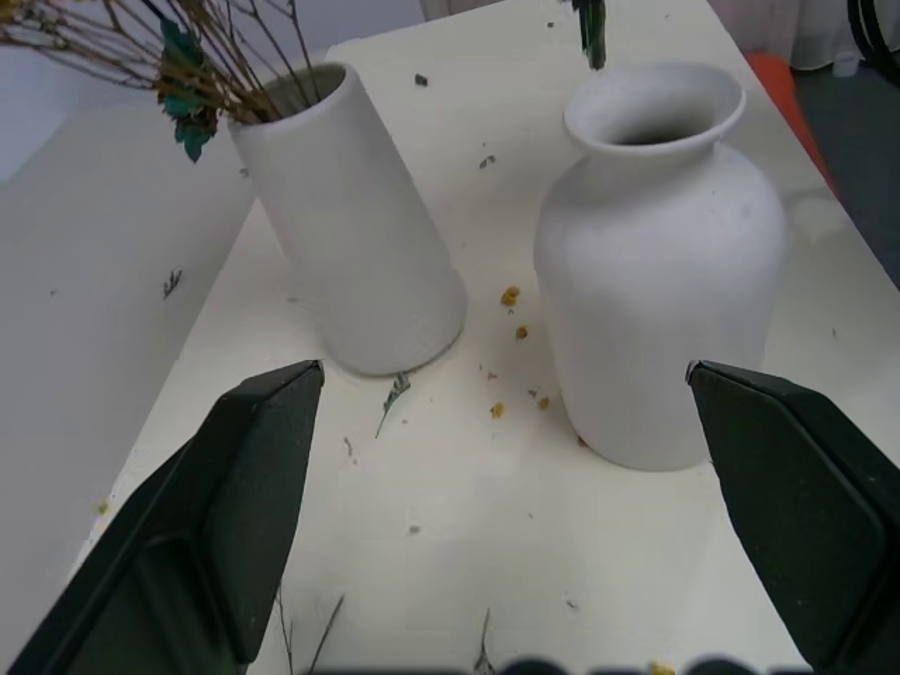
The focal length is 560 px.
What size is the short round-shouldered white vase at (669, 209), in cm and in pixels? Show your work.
True size ≈ 14.2 cm
Endpoints: (610, 460), (704, 67)
Apparent size = √((704 - 610)² + (460 - 67)²) = 404 px
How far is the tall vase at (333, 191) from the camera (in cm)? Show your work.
True size ≈ 14.2 cm
Endpoints: (278, 80), (418, 365)
Apparent size = √((418 - 278)² + (365 - 80)²) = 318 px
Distance from the camera = focal length × true size / apparent size = 560 × 14.2 / 318 = 25.0 cm
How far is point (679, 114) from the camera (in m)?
0.16
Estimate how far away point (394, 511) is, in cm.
23.8
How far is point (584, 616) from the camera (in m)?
0.19
